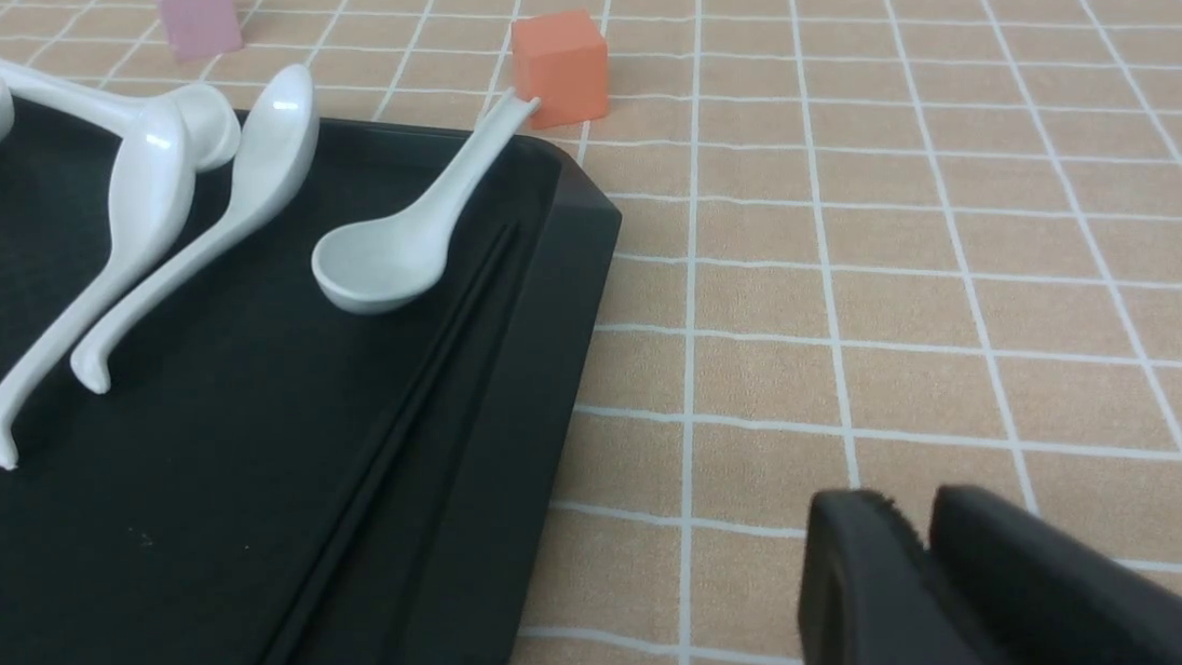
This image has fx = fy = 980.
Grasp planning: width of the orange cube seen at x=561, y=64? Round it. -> 4 centimetres
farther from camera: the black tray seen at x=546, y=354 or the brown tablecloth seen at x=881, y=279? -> The brown tablecloth is further away.
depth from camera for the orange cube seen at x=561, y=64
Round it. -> The camera is 42 centimetres from the orange cube seen at x=561, y=64.
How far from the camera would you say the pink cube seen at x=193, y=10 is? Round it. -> That's 49 centimetres.
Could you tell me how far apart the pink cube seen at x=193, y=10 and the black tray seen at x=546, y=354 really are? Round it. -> Around 31 centimetres.
